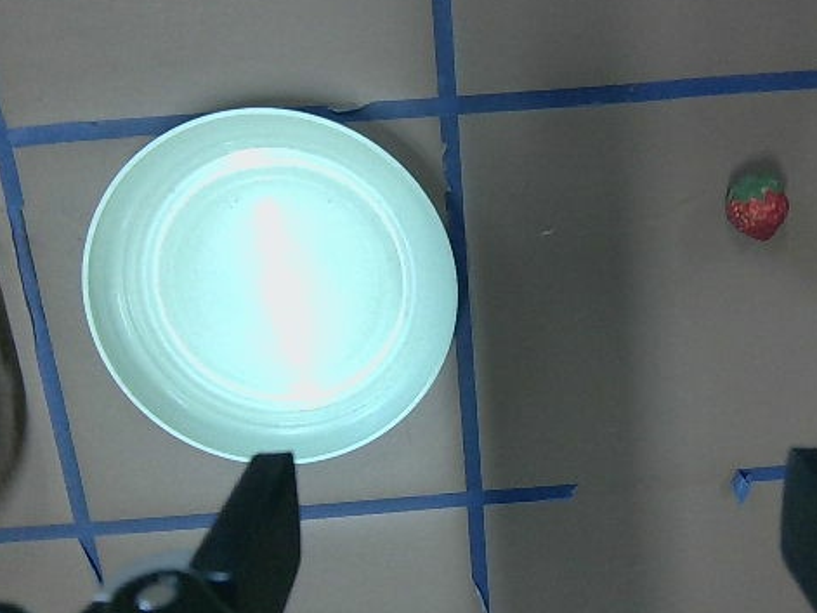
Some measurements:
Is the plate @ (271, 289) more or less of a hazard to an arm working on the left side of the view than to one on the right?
more

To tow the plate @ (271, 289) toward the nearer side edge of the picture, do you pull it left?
yes

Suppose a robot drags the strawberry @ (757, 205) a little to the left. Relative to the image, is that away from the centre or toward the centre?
toward the centre

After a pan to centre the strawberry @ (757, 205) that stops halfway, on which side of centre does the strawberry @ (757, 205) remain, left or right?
right

